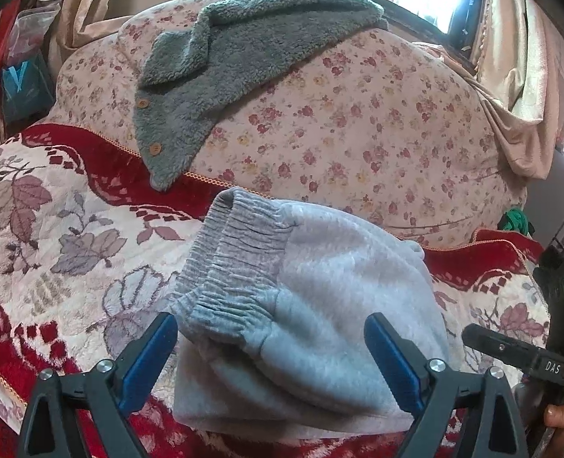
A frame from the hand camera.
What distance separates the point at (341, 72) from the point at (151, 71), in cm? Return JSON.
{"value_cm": 41.4}
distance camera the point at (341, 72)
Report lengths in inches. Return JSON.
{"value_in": 17.6}
